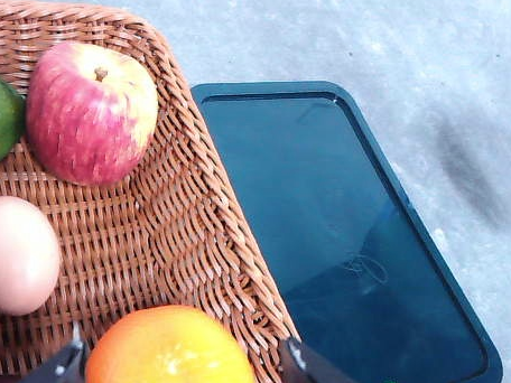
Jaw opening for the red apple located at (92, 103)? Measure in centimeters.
6.7 centimeters
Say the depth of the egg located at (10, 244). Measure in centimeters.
23.5 centimeters
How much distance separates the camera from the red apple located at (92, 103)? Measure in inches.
10.0 inches
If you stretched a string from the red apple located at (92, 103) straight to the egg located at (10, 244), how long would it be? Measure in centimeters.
8.0 centimeters
